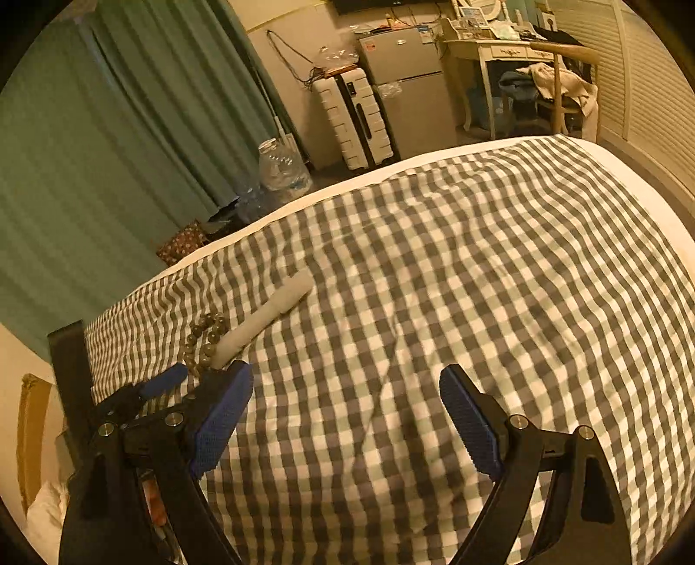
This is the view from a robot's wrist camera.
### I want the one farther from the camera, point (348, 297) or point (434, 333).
Point (348, 297)

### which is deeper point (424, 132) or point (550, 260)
Point (424, 132)

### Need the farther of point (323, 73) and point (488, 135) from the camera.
Point (488, 135)

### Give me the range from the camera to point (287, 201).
51.5 inches

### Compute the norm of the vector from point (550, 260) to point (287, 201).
52.0 inches

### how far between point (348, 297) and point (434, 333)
2.9 inches

